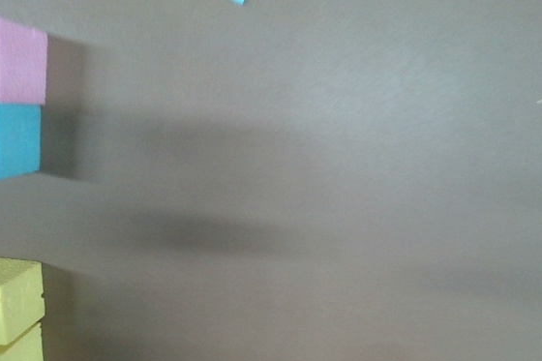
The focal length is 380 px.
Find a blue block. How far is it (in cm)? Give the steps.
Location: (10, 126)
Opposite edges: (10, 104), (10, 176)
Apparent size = 176 − 104 = 72 px
Physical size ≈ 6.0 cm
Depth = focal length × physical size ÷ apparent size = 380 × 6.0 ÷ 72 = 31.7 cm
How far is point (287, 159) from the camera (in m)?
0.357
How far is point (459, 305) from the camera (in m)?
0.407
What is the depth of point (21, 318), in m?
0.362
